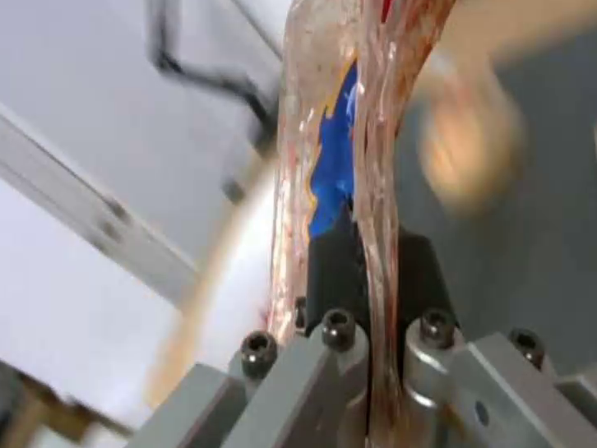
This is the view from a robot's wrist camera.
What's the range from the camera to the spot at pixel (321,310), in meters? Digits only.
0.101
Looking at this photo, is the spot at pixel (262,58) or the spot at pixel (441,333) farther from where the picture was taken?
spot at pixel (262,58)
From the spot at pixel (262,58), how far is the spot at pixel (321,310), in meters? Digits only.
0.997
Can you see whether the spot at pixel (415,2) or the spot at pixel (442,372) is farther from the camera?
spot at pixel (415,2)
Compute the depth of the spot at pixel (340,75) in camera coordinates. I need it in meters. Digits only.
0.136
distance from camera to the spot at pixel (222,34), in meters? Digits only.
1.046
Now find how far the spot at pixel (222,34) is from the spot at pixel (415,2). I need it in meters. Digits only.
1.010
